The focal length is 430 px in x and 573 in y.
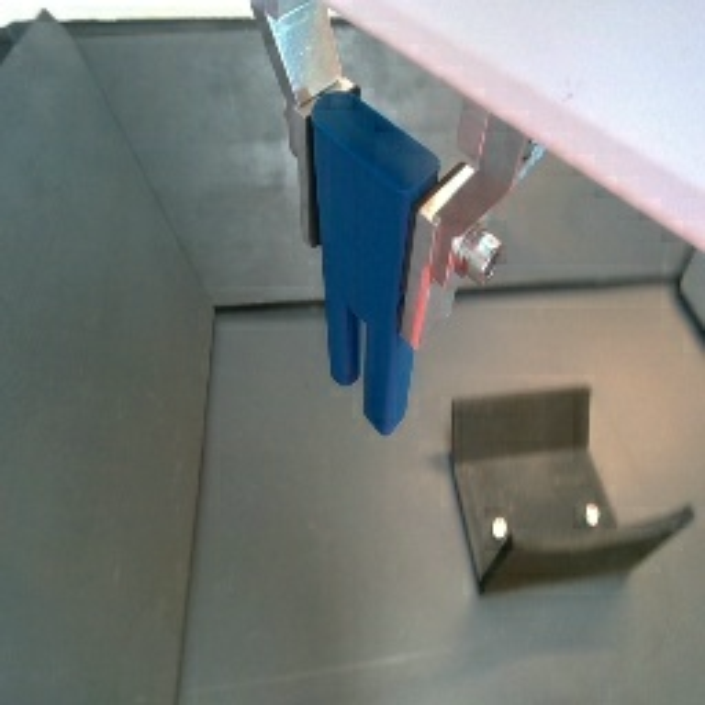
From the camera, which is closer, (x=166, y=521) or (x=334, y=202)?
(x=334, y=202)

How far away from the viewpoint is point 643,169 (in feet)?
0.20

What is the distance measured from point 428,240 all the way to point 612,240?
17.74 inches

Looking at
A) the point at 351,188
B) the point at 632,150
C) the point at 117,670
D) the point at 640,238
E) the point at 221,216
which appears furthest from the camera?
the point at 640,238

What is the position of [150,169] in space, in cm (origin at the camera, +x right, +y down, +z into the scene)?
(-18.4, -13.2, 40.7)

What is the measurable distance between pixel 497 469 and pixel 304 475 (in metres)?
0.16

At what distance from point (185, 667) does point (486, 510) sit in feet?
0.75

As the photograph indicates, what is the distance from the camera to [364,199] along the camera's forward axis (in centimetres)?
11.9

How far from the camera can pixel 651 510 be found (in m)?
0.34

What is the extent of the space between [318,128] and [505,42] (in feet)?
0.20

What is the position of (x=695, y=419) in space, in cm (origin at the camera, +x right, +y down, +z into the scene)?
(31.9, 4.4, 38.8)

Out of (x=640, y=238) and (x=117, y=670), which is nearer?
(x=117, y=670)

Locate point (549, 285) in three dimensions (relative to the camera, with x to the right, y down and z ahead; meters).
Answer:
(0.220, -0.056, 0.460)

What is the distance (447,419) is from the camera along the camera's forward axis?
14.98 inches

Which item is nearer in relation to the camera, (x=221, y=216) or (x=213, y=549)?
(x=213, y=549)

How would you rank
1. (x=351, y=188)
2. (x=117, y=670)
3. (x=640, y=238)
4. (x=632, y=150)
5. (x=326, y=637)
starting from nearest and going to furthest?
(x=632, y=150), (x=351, y=188), (x=117, y=670), (x=326, y=637), (x=640, y=238)

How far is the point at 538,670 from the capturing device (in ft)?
0.94

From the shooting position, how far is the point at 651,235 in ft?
1.53

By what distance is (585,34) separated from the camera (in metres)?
0.06

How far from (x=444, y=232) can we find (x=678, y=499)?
14.39 inches

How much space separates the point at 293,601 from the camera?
0.30 m

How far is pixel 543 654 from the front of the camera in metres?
0.29

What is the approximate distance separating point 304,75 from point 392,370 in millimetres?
78
